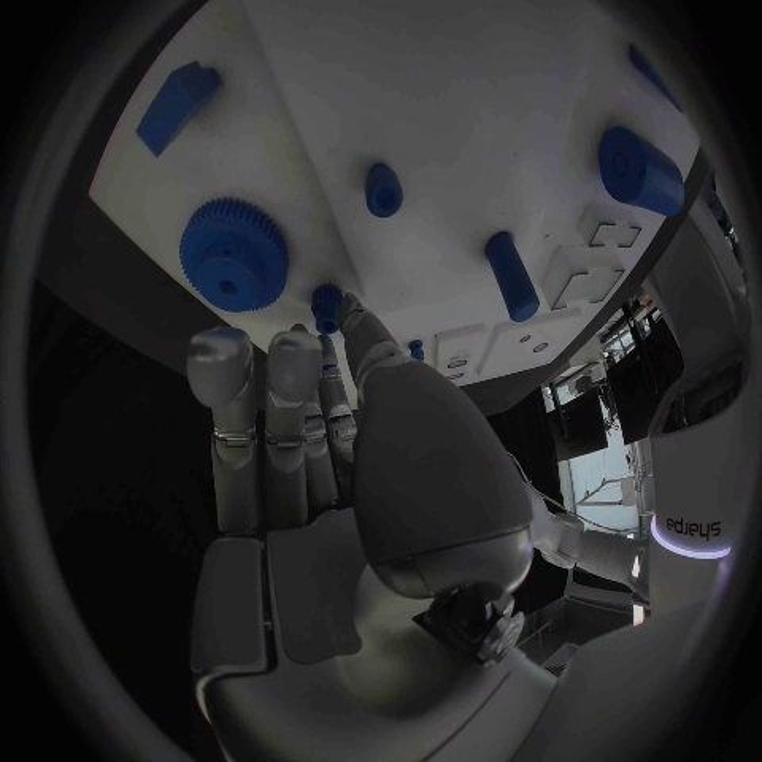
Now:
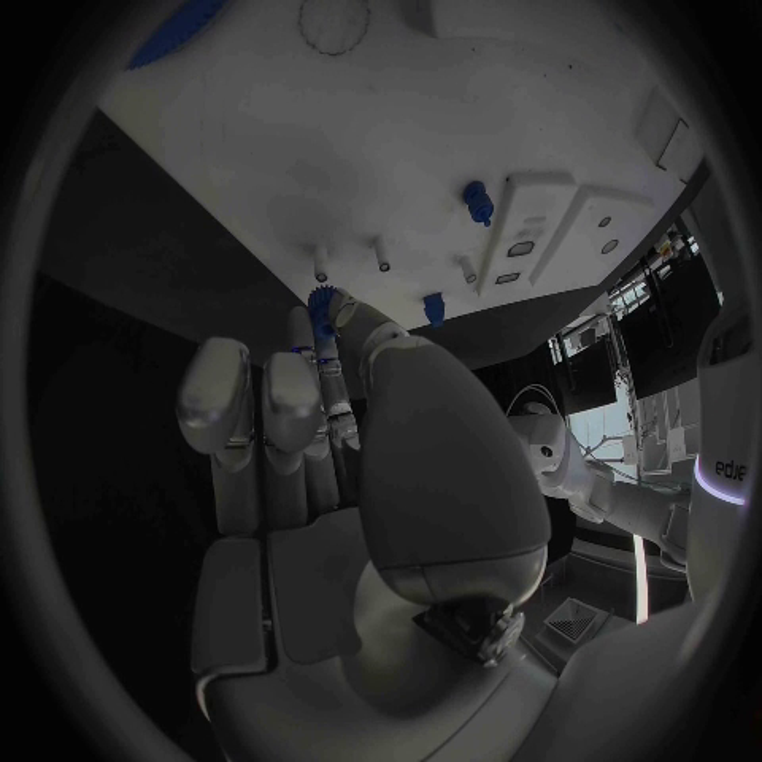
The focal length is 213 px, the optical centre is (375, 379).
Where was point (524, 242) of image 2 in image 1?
[458, 360]
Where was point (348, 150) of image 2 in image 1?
[339, 337]
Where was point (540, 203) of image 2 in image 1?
[462, 343]
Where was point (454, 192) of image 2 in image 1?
[402, 345]
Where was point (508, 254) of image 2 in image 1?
[449, 366]
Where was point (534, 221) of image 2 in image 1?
[461, 350]
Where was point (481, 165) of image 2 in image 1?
[416, 333]
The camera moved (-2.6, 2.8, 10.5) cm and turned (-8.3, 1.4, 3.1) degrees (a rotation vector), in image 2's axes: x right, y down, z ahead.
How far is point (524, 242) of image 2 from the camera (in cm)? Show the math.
Match in image 1: (458, 360)
Lens distortion: too large to triangulate
Depth by eye ≈ 12.8 cm
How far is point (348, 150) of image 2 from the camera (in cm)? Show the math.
Match in image 1: (339, 337)
Lens distortion: too large to triangulate
Depth by eye ≈ 7.4 cm
